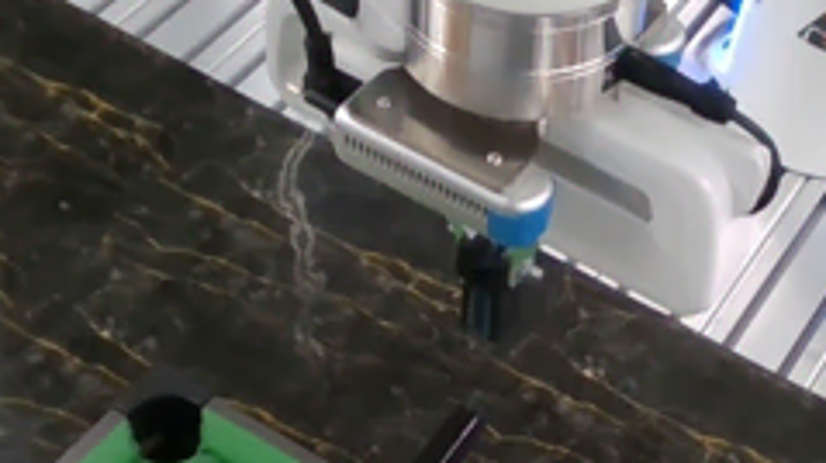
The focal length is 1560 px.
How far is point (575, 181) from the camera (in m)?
0.56
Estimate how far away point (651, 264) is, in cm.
56.5
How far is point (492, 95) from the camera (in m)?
0.51
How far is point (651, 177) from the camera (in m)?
0.53
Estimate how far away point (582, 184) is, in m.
0.56
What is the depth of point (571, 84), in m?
0.52
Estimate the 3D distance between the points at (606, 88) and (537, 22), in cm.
5.0
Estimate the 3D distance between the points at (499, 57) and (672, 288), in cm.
11.4
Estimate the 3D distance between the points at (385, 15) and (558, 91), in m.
0.06
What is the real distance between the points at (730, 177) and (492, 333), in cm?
17.0
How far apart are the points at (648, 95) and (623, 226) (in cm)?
5.3
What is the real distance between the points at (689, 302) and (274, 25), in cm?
18.5
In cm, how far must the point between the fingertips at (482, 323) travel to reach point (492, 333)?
1.5
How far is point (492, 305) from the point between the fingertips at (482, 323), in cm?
3.1
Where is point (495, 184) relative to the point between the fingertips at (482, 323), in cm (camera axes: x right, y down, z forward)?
1.2, -4.8, -10.1
